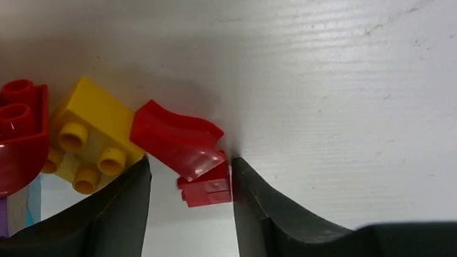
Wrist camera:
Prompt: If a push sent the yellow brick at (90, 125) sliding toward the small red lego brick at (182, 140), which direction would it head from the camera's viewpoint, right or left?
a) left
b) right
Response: b

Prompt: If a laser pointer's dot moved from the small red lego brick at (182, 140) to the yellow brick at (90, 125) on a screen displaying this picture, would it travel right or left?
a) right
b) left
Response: b

